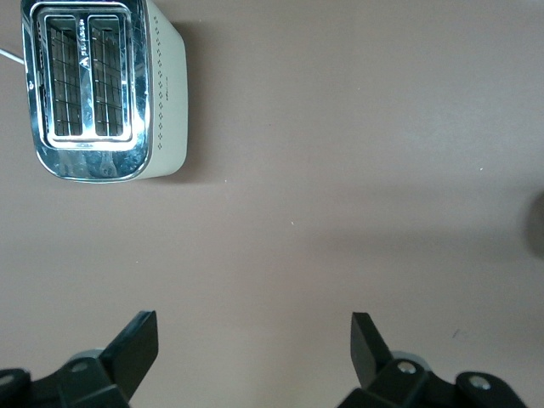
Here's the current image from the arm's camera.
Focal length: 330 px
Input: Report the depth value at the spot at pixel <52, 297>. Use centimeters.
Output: 62.5cm
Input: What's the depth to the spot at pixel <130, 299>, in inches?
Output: 24.5in
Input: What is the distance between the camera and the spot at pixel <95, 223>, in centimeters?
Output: 60.2cm
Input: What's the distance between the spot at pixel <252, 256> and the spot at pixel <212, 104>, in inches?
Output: 10.9in
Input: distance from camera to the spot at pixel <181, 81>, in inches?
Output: 19.9in
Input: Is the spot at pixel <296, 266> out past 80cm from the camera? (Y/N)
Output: N
